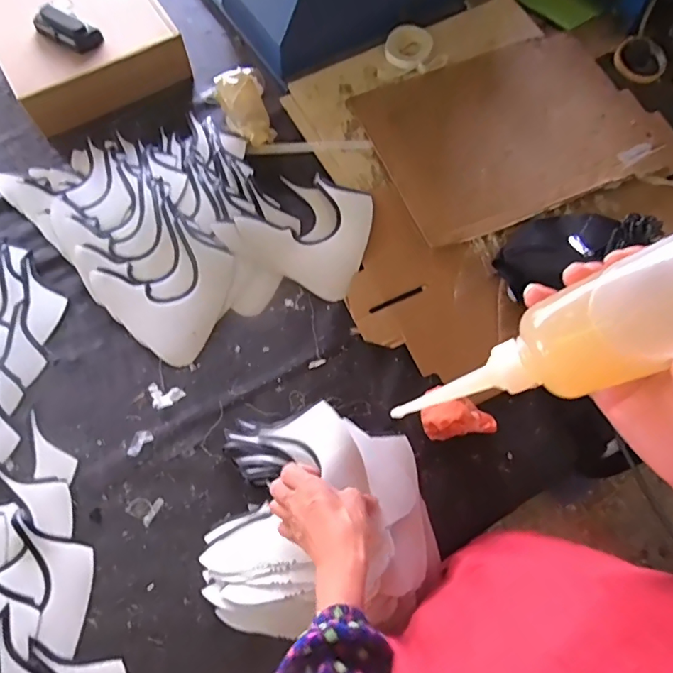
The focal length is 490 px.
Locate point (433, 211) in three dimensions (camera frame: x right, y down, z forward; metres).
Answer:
(0.143, -0.183, 0.726)

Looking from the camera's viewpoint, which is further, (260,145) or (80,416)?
(260,145)

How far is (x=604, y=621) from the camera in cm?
27.6

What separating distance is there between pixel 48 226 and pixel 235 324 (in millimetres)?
329

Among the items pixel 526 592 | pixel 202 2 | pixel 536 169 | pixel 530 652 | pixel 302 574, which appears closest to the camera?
pixel 530 652

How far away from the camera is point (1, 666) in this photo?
1.777 feet

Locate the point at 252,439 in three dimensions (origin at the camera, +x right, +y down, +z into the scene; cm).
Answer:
(-10.5, 12.9, 61.5)

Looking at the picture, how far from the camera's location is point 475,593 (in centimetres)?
40.2

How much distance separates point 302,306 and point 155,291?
20.7 centimetres

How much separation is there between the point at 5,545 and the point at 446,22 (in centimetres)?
104.5

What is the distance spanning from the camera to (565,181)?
2.447ft

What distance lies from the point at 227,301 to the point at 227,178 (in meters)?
0.198

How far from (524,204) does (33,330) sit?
2.402ft

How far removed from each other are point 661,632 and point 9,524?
664mm

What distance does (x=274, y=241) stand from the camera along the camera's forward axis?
71.7 centimetres

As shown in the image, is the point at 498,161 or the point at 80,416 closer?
the point at 80,416

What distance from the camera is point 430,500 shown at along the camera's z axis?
60.9 cm

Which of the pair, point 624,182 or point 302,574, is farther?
point 624,182

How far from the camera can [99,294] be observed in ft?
2.316

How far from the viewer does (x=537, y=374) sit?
0.268 meters

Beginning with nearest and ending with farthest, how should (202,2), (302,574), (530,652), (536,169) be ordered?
(530,652)
(302,574)
(536,169)
(202,2)

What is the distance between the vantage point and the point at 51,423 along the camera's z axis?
2.126ft

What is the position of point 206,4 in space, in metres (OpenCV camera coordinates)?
(-0.250, -0.640, 0.951)
